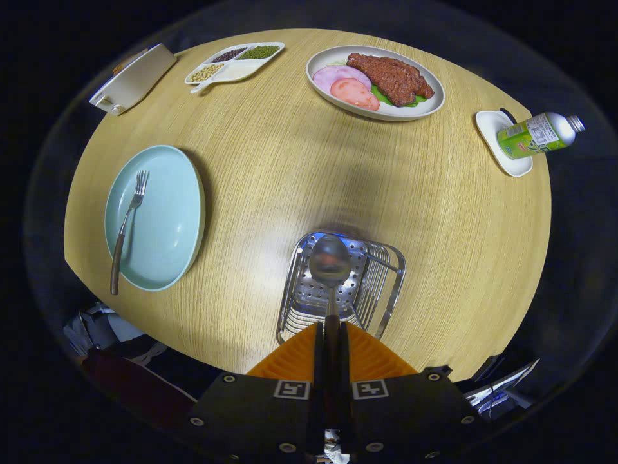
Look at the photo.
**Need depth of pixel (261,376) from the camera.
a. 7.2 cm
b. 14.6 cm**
a

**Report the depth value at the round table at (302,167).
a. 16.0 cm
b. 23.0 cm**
b

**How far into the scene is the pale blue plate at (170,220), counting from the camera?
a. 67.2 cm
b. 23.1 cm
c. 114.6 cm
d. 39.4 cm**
b

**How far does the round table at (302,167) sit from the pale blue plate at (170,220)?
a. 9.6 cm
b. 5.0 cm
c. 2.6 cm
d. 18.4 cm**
d

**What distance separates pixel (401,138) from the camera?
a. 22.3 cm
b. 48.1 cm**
a

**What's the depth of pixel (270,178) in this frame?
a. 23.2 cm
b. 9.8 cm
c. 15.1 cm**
a

